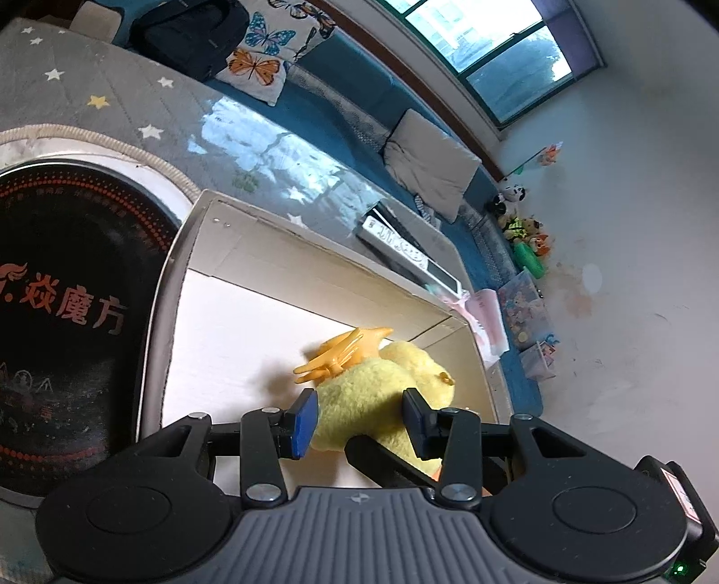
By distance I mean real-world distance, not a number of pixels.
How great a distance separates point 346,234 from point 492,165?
241.3 centimetres

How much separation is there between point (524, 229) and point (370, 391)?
2.27m

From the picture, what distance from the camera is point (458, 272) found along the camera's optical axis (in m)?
0.60

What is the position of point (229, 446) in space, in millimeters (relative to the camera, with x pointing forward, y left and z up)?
(88, 39, -38)

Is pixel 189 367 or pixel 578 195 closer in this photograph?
pixel 189 367

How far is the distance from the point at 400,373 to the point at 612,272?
2.07 metres

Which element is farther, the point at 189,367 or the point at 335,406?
the point at 189,367

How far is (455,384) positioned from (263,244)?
0.728ft

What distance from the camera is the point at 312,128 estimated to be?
1.22m

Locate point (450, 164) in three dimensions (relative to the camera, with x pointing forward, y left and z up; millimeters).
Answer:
(1715, -507, 870)

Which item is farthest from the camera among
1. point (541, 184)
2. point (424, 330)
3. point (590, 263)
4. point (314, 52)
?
point (541, 184)

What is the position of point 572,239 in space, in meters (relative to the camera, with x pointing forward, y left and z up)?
(1.818, -1.375, 0.511)

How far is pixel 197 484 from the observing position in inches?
2.36

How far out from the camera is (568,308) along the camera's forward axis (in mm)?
1755

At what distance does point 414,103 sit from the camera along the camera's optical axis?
1.53 m

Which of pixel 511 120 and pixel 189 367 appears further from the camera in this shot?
pixel 511 120

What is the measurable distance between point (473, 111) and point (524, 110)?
0.58 metres

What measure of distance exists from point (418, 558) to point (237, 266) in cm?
21.0

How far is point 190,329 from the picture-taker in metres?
0.19

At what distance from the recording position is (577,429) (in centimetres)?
151.9

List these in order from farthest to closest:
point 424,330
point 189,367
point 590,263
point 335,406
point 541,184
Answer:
1. point 541,184
2. point 590,263
3. point 424,330
4. point 189,367
5. point 335,406

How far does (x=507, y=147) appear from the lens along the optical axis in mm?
2364

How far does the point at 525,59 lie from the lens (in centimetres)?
186.7
